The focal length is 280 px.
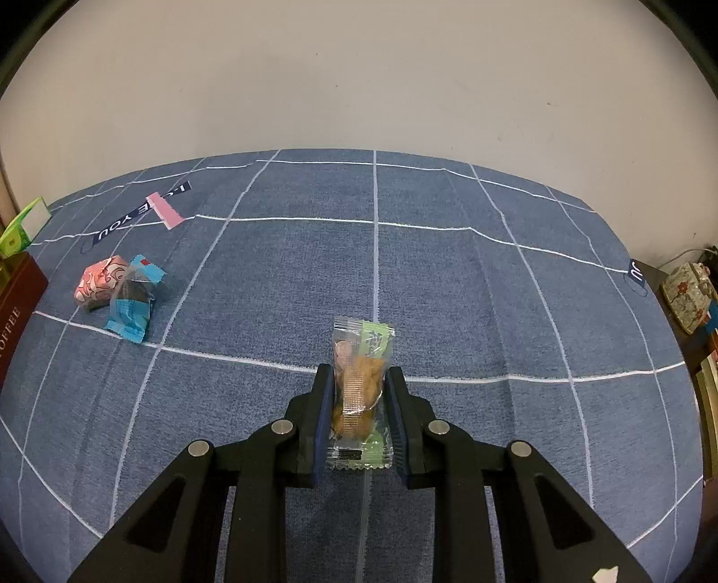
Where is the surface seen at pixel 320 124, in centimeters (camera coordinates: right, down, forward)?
(-4.7, -22.9, 29.6)

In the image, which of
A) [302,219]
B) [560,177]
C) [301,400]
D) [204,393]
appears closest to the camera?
[301,400]

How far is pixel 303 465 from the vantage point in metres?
0.065

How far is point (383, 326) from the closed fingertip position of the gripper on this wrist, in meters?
0.031

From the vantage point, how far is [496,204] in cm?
24.9

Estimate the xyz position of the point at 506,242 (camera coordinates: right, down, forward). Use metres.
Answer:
(0.127, -0.053, 0.207)

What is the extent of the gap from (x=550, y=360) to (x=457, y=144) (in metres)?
0.291

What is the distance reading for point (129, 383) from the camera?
115mm

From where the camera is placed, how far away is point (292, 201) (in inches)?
9.01

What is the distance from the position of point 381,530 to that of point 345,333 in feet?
0.305

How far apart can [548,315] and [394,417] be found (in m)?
0.144

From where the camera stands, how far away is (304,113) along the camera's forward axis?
0.284m

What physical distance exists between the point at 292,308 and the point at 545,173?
392 millimetres

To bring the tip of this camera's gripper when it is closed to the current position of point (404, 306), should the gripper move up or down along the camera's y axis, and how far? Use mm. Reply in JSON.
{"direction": "up", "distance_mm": 35}

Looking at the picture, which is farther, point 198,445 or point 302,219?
point 302,219

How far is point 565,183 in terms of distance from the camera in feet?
0.989

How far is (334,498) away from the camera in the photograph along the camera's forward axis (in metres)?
0.093

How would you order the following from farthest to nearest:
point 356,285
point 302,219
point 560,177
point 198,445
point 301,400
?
point 560,177, point 302,219, point 356,285, point 301,400, point 198,445

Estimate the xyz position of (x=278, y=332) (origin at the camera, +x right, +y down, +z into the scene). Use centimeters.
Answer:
(-4.3, 1.5, 14.5)

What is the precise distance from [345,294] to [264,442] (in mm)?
107

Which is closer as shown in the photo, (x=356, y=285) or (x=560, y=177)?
(x=356, y=285)

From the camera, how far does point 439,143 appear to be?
30.1 cm

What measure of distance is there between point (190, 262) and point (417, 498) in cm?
20.5

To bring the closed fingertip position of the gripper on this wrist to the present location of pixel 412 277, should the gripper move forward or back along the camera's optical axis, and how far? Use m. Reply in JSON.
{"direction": "forward", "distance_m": 0.045}

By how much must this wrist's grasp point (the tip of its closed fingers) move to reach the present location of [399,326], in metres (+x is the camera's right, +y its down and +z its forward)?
(0.022, -0.025, 0.021)

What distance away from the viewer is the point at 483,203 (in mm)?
246
